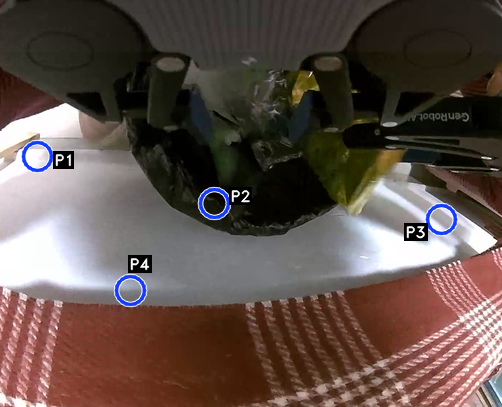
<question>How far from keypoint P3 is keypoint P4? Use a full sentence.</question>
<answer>The direct distance between keypoint P4 and keypoint P3 works out to 70.9 centimeters.</answer>
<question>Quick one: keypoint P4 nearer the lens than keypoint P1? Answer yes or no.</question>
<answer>yes</answer>
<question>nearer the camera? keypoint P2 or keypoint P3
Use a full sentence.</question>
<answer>Between keypoint P2 and keypoint P3, the one more in the foreground is keypoint P2.</answer>
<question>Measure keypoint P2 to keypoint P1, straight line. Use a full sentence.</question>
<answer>In the real scene, keypoint P2 and keypoint P1 are separated by 38.4 centimeters, point to point.</answer>
